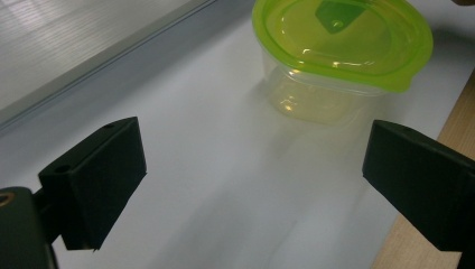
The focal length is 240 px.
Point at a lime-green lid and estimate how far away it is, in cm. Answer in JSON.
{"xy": [310, 40], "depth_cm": 14.4}
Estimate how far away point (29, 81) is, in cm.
17.8
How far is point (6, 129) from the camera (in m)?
0.173
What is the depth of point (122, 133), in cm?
8.4
